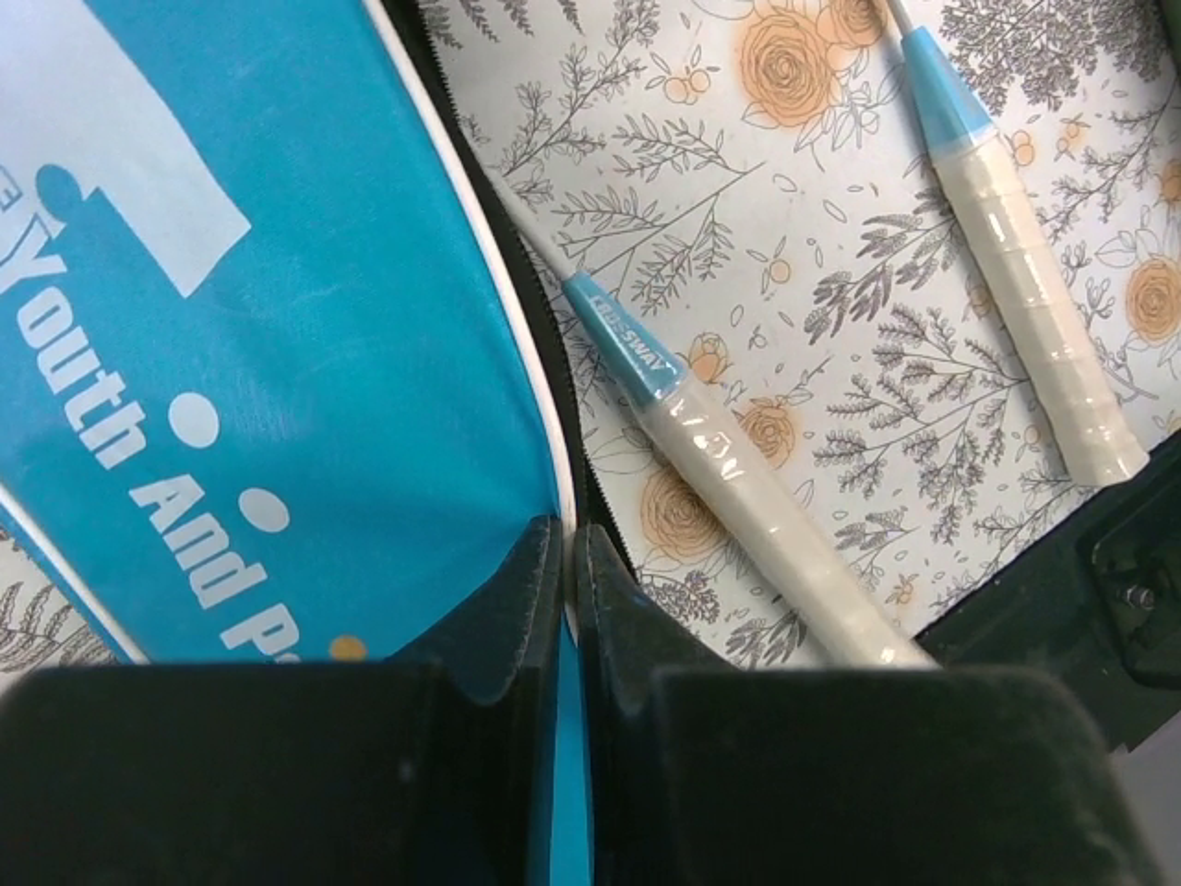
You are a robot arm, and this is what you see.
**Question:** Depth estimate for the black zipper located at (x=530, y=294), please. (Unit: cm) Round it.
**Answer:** Somewhere near 13 cm.

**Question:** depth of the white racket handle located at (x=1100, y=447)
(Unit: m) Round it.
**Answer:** Close to 0.31 m.

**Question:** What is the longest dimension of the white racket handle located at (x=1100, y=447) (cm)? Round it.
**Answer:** Looks like 16 cm.

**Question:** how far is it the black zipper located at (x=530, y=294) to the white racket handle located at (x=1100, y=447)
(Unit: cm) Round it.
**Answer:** Just about 30 cm.

